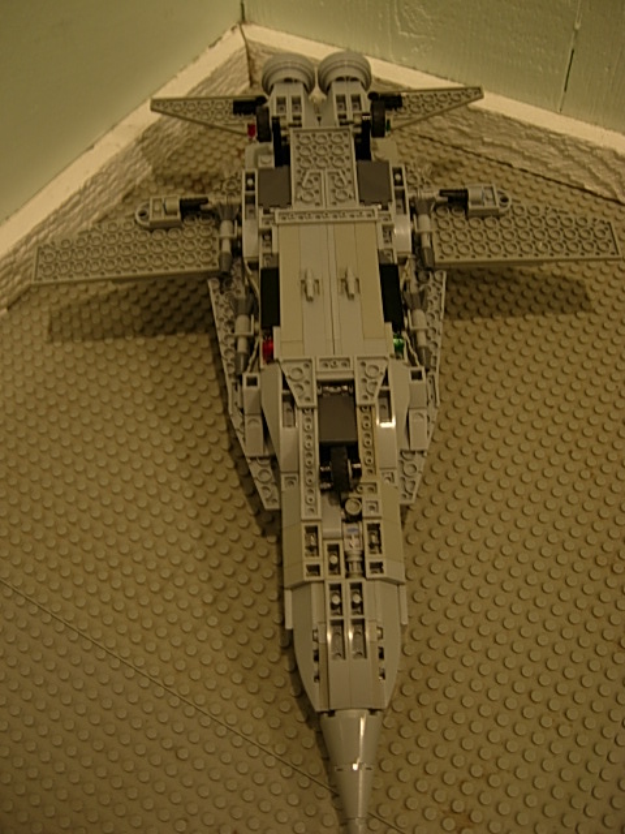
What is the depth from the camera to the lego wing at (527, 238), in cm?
44.3
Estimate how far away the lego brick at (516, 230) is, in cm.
44.3
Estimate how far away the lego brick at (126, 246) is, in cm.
44.2
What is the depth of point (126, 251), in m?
0.438
